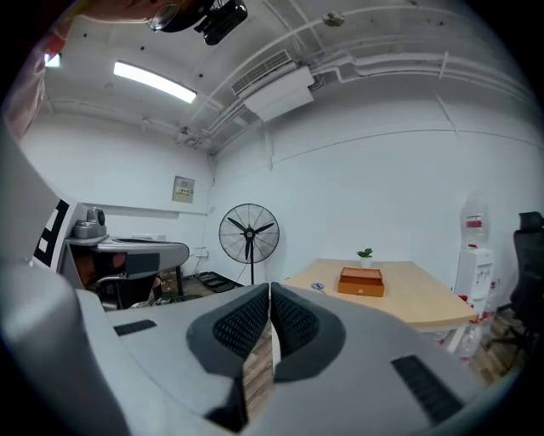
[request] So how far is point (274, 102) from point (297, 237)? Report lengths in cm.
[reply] 181 centimetres.
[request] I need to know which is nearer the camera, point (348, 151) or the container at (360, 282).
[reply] The container at (360, 282).
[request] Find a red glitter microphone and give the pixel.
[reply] There isn't a red glitter microphone in this view.
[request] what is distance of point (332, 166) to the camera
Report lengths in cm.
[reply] 133 centimetres.
